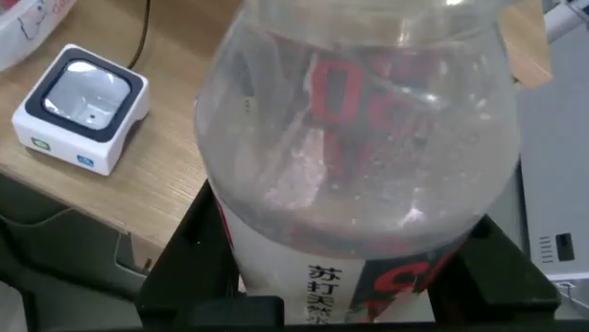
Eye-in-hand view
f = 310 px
Q1. What's the z-distance of the surface at (86, 5) from the camera in millimeters?
A1. 450mm

Q2. Depth estimate for the surface at (124, 227), please. In millimeters, please.
A2. 371mm

Q3. Estimate how far from the lens the surface at (553, 241) is. In millimeters, please.
A3. 1152mm

Q4. Need depth of the surface at (70, 280) from the camera. In millimeters, please.
A4. 842mm

